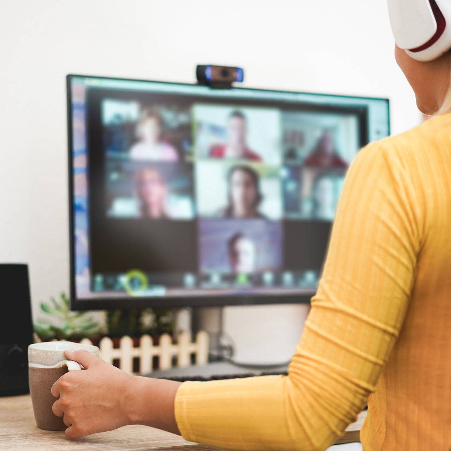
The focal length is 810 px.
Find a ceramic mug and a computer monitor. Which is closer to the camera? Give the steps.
Ceramic mug: at (48, 374), depth ~ 97.8 cm
Computer monitor: at (204, 190), depth ~ 136.9 cm
Depths: 97.8 < 136.9
Closer: ceramic mug
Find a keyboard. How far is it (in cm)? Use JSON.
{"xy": [223, 376], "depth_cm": 120.2}
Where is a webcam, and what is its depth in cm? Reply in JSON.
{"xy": [218, 76], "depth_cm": 137.7}
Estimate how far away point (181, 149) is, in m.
1.359
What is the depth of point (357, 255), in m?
0.833
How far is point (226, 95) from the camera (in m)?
1.391
